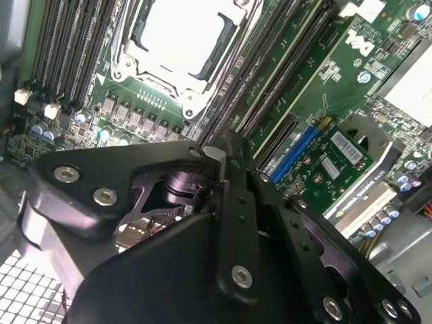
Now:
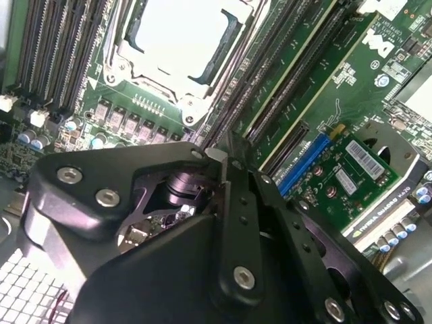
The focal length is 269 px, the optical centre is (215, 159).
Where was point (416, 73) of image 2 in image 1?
[394, 71]
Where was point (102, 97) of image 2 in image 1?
[110, 92]
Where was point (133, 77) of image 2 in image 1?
[138, 73]
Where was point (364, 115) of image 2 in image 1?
[349, 108]
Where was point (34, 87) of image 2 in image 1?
[48, 82]
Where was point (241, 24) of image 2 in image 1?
[236, 26]
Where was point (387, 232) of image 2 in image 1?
[373, 219]
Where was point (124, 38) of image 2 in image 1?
[130, 38]
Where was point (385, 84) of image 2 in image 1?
[367, 81]
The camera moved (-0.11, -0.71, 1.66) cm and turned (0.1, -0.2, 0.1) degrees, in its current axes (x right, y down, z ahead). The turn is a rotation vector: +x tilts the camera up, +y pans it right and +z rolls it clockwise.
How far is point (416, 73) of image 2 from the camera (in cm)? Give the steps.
Same point in image 1: (394, 71)
Lens distortion: small
Without the rotation = (394, 71) rotated by (-0.1, 0.2, -0.1) degrees = (395, 71)
Shift in x = 395 - 416 = -21 px
Pixels from centre = 395 - 215 = 180 px
Depth = (focal length * move right - pixels from centre * move ahead) / shift = (269 * (-0.11) - 180 * 1.66) / (-21) = (-29.59 - 298.8) / (-21) = -328.39 / (-21) = 15.6 cm
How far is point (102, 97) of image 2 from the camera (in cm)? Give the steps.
Same point in image 1: (110, 92)
Lens distortion: small
Without the rotation = (110, 92) rotated by (-0.1, 0.2, -0.1) degrees = (111, 93)
Shift in x = 111 - 102 = 9 px, too small to triangulate
Estimated depth ~ 17.6 cm
